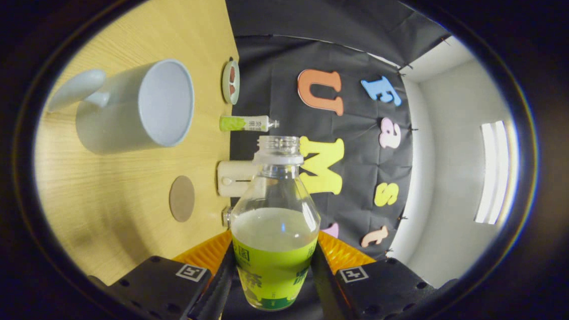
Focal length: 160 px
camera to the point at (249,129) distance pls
54.2 centimeters

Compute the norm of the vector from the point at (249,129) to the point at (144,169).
40.1 centimeters

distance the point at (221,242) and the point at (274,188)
6.6 centimeters

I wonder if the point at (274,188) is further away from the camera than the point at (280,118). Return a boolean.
False

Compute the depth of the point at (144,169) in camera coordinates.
17.6 centimeters

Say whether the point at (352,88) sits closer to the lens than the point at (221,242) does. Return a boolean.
False

